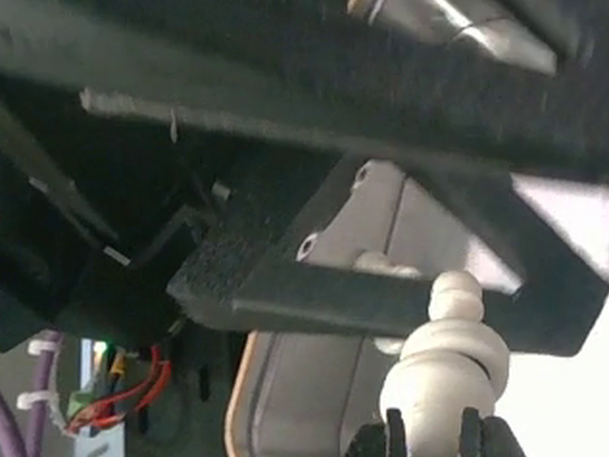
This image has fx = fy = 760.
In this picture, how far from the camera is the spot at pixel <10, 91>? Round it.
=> Depth: 0.11 m.
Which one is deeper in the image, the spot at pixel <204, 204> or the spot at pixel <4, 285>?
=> The farther one is the spot at pixel <4, 285>.
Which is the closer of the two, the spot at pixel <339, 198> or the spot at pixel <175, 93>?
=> Looks like the spot at pixel <175, 93>.
